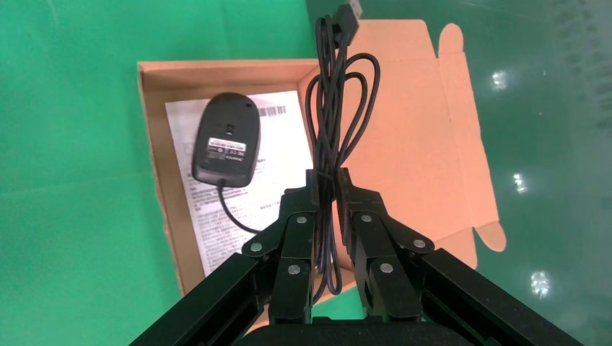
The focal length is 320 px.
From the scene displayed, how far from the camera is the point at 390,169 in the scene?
1.257 feet

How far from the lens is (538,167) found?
0.578 metres

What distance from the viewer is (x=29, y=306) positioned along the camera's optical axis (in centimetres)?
24.0

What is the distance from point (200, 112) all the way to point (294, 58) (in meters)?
0.136

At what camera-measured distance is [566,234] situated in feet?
1.968

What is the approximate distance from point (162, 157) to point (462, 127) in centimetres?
39.7

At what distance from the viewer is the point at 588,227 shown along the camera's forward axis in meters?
0.639

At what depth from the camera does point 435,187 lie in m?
0.412

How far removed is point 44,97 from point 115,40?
3.14 inches

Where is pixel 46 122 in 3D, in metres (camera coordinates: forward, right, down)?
(0.259, -0.218, -0.045)

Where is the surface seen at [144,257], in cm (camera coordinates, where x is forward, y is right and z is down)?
(28.2, -14.7, 7.3)

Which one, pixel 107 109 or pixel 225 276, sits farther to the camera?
pixel 107 109

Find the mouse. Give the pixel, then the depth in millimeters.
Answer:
(226, 138), 303 millimeters

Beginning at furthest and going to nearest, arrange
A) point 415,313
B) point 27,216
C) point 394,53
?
point 394,53 → point 27,216 → point 415,313

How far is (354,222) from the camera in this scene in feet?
0.369

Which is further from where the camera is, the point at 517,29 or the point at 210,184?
the point at 517,29

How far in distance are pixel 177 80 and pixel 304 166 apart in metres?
0.162

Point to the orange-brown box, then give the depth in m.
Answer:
(155, 166), 0.289 m

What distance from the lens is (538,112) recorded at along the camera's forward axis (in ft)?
1.974
